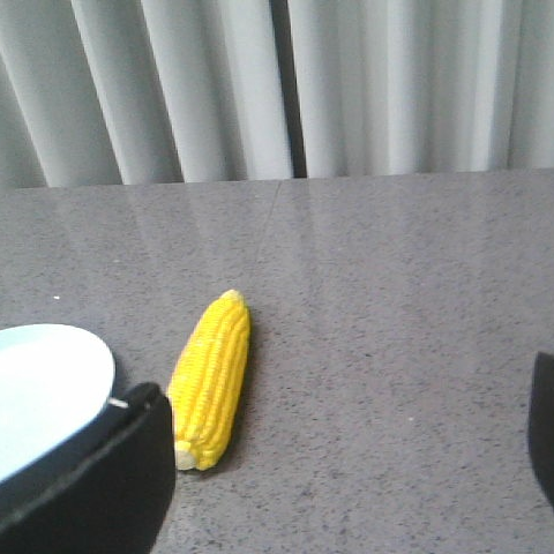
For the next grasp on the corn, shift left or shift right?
left
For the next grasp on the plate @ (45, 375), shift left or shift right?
left
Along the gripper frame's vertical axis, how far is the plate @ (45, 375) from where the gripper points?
0.182 m down
